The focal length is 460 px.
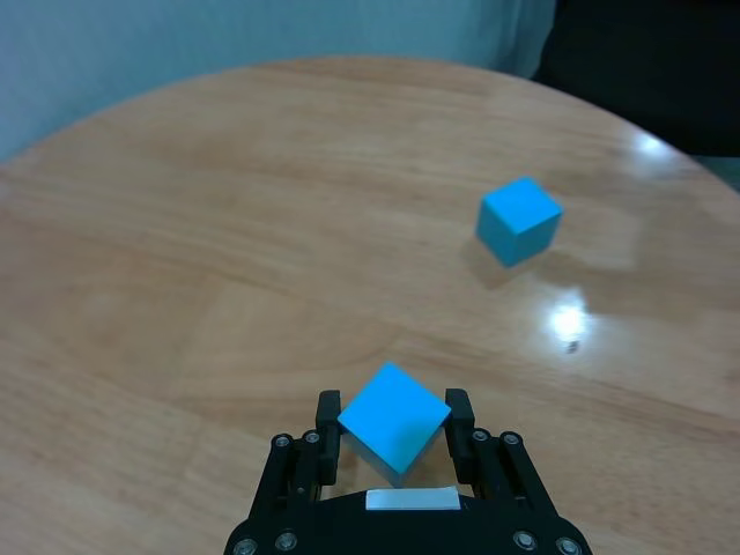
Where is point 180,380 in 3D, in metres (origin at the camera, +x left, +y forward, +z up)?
(0.094, 0.232, -0.051)

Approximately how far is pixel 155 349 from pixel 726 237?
0.32m

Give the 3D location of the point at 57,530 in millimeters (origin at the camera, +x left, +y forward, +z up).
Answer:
(136, 198, -109)

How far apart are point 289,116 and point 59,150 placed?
0.18 m

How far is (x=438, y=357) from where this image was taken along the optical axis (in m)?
0.23

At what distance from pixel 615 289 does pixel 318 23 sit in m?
0.50

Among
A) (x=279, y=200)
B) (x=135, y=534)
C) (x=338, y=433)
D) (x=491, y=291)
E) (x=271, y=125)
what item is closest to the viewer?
(x=338, y=433)

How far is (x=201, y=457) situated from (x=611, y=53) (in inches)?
38.70

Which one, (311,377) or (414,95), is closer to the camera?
(311,377)

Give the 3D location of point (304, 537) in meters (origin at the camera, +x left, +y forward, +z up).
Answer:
(0.013, 0.097, -0.055)

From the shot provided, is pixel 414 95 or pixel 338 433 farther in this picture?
pixel 414 95

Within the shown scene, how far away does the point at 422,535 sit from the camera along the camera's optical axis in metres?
0.10

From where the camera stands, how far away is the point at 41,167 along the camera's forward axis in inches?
13.28

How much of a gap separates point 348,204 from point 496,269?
0.327 feet

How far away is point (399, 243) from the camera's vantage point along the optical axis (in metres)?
0.27

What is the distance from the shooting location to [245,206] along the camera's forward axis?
0.29 metres

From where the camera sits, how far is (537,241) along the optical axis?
239mm

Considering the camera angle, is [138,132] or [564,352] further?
[138,132]

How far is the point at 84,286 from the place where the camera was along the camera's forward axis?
0.891 feet

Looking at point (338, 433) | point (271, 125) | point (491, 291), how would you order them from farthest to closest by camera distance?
point (271, 125), point (491, 291), point (338, 433)

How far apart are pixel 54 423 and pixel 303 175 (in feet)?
0.65

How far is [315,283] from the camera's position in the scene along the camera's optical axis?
0.839 feet

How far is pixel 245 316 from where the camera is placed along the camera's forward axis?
9.79 inches
